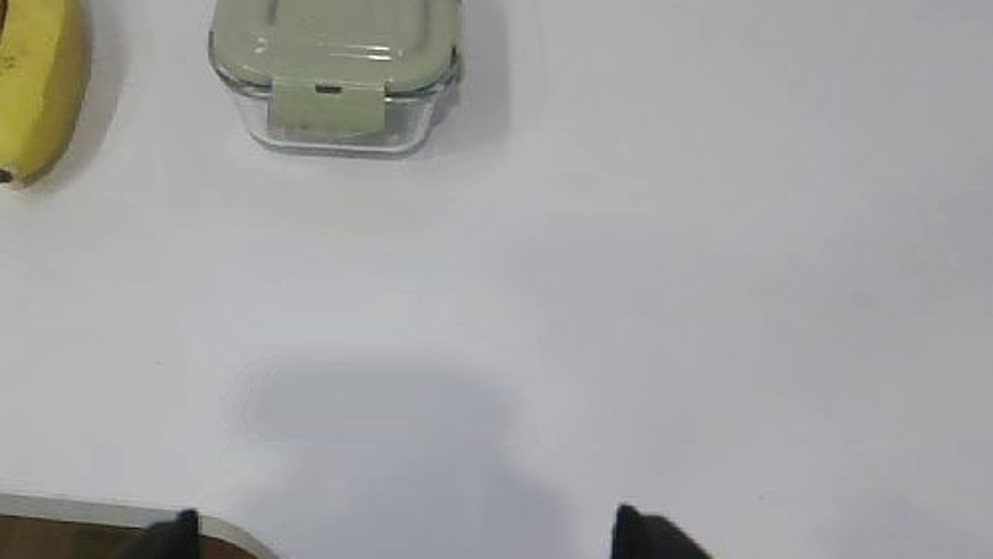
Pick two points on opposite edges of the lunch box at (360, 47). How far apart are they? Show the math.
Real size ≈ 10.2 cm
Endpoints: (209, 47), (460, 47)
Size in pixels = 460 - 209 = 251 px
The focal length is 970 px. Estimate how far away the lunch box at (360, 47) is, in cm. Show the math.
Distance = focal length * real size / size in pixels = 970 * 10.2 / 251 = 39.4 cm
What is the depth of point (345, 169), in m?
0.435
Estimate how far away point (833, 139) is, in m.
0.471
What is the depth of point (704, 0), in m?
0.527
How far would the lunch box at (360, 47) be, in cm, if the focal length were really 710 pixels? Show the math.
Distance = focal length * real size / size in pixels = 710 * 10.2 / 251 = 28.9 cm
